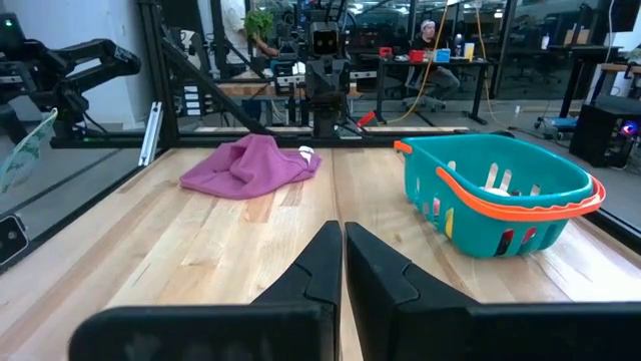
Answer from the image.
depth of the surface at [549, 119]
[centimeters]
381.5 centimeters
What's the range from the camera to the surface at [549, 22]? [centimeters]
417.3 centimeters
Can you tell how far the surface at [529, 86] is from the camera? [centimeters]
477.3 centimeters
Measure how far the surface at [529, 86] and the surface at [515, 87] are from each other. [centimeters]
21.4 centimeters
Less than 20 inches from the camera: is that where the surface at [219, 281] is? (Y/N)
Y
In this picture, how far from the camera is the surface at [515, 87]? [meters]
4.769 meters
